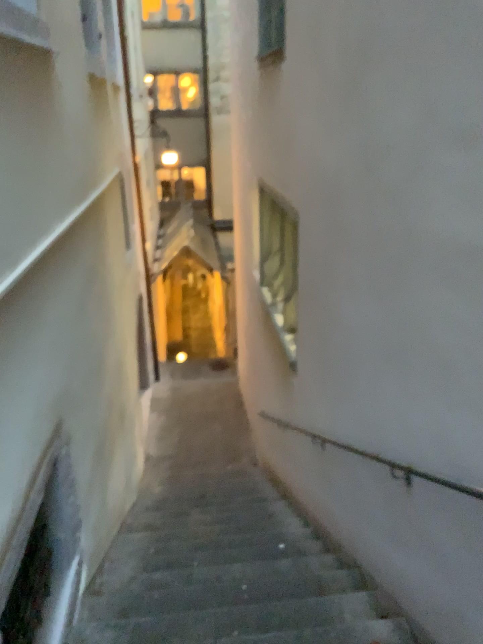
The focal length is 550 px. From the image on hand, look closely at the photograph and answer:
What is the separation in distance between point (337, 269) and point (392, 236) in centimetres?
90

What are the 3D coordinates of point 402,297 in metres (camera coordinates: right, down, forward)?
(0.70, -0.08, 2.35)

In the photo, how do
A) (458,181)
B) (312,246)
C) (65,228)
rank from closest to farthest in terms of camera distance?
1. (458,181)
2. (65,228)
3. (312,246)

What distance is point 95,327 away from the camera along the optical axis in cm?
390

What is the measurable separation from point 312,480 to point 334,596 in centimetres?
128

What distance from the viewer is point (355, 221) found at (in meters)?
2.93

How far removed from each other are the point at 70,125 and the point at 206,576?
294 centimetres

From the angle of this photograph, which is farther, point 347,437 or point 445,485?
point 347,437

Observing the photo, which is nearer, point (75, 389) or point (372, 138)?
point (372, 138)

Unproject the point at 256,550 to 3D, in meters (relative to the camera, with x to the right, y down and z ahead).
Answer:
(0.11, 1.66, 3.83)

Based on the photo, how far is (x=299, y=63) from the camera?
3846 millimetres

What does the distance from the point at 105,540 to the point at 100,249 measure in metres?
2.24

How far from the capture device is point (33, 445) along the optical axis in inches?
90.2

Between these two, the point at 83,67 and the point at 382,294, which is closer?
the point at 382,294

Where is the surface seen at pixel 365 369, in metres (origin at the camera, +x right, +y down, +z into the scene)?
(0.67, 0.30, 2.94)

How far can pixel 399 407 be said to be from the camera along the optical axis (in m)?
2.46

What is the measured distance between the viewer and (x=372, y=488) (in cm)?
292

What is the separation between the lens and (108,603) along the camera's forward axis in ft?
10.1

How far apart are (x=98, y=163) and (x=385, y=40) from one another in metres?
2.67

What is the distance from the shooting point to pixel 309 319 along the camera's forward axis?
13.1ft

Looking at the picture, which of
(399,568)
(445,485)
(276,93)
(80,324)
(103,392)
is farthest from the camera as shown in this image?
(276,93)

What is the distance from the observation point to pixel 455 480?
196 centimetres

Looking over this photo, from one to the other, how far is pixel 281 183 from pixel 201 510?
3.03 metres
